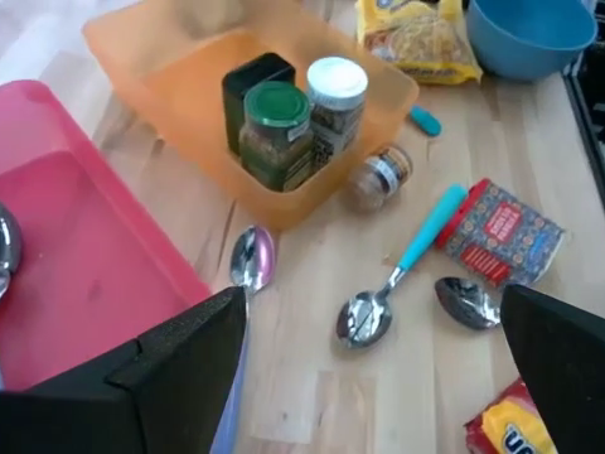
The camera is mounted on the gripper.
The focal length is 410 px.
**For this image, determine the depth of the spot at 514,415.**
Approximately 255 mm.

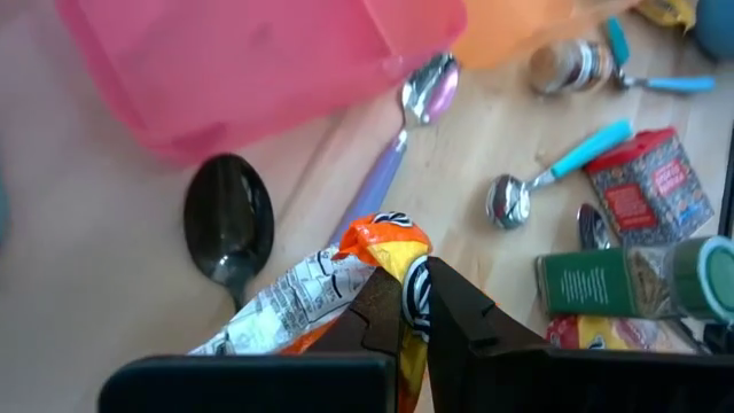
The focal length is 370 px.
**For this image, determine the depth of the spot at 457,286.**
Approximately 85 mm.

